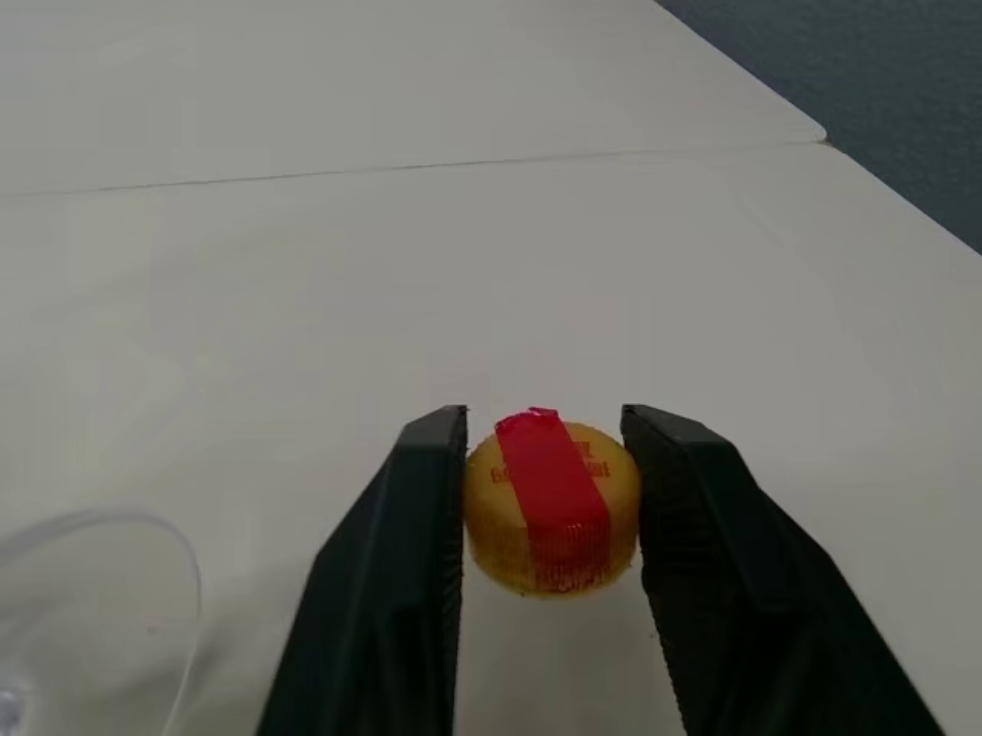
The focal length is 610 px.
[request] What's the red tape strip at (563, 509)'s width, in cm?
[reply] 1.0
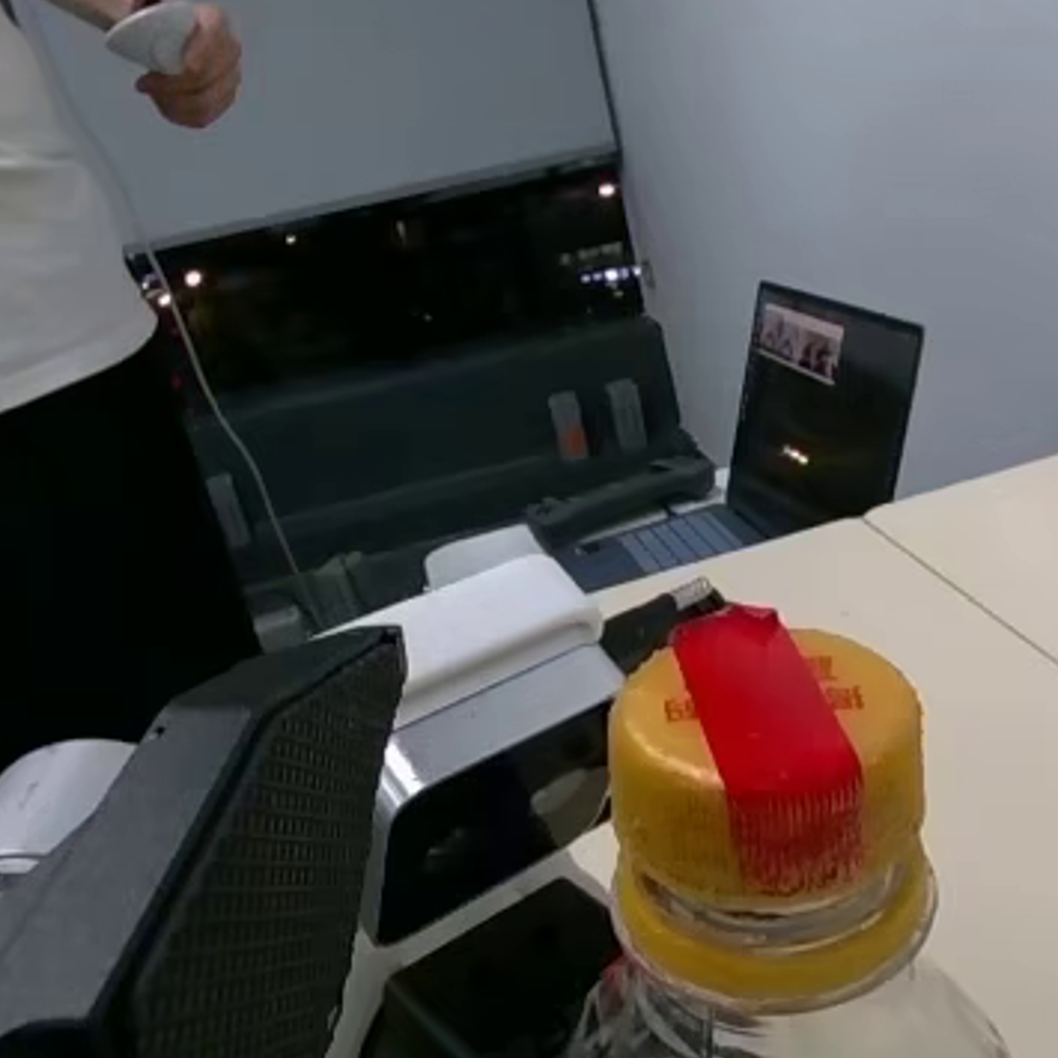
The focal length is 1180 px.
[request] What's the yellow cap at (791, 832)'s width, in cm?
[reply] 2.6
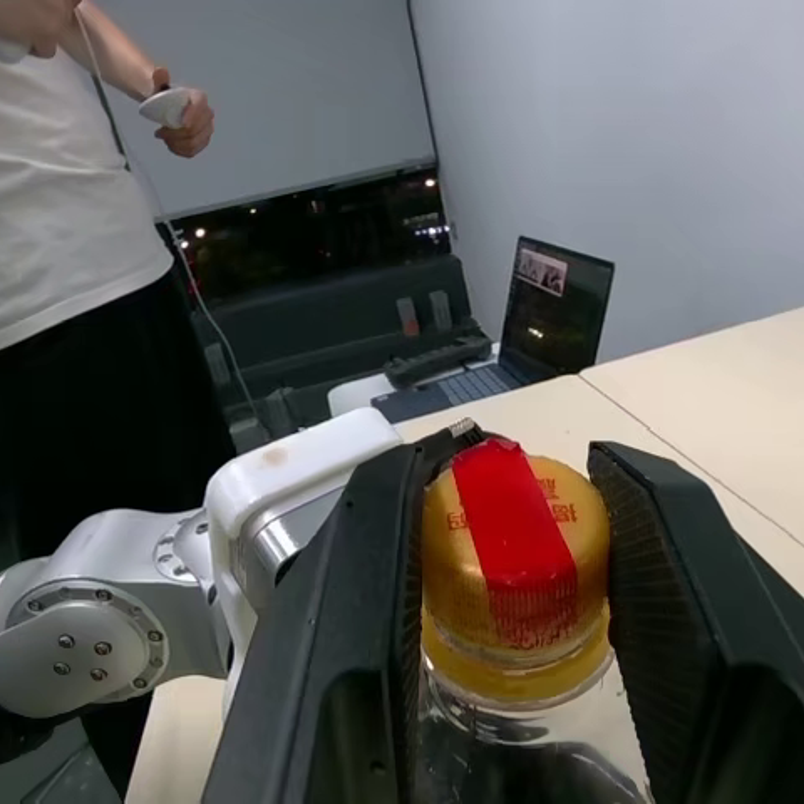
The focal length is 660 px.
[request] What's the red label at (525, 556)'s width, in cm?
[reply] 1.1
